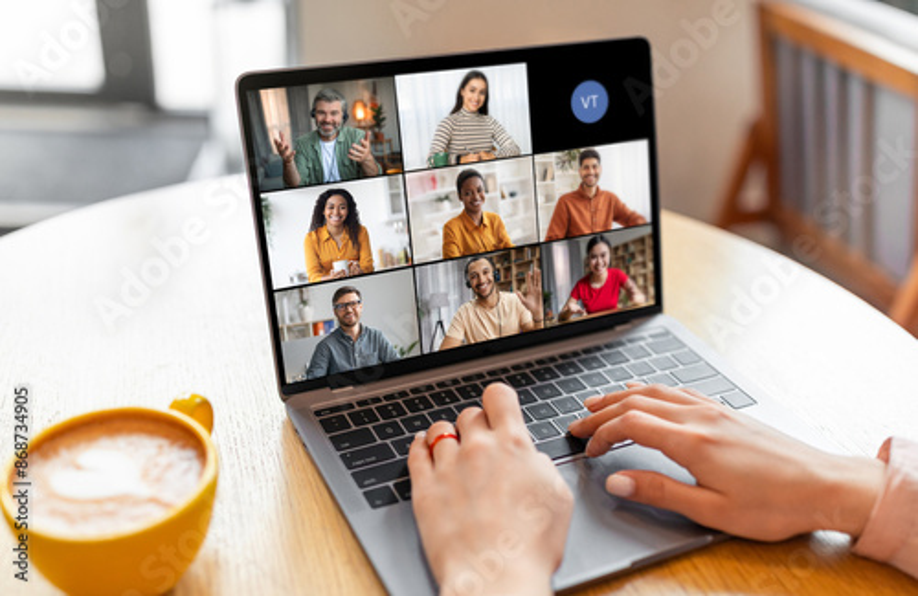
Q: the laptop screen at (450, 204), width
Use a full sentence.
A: To fit around the laptop screen at (450, 204), the fingers should spread 26.1 cm.
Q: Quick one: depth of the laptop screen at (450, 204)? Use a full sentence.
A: Measured from the camera, the laptop screen at (450, 204) is 91.4 cm away.
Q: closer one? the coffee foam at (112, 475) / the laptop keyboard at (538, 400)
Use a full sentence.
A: The coffee foam at (112, 475) and the laptop keyboard at (538, 400) differ in depth, and the closer of them is the coffee foam.
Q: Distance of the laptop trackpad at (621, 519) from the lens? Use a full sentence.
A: The camera is separated from the laptop trackpad at (621, 519) by 78.1 cm.
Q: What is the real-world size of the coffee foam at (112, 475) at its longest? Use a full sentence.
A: The longest measurement of the coffee foam at (112, 475) is around 8.9 cm.
